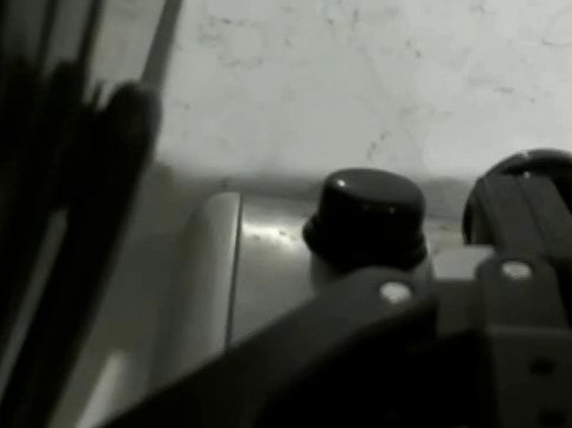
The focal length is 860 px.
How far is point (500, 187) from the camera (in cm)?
16.2
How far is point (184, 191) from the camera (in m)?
0.251
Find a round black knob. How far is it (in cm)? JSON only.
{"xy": [362, 231], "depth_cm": 19.2}
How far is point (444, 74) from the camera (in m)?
0.246
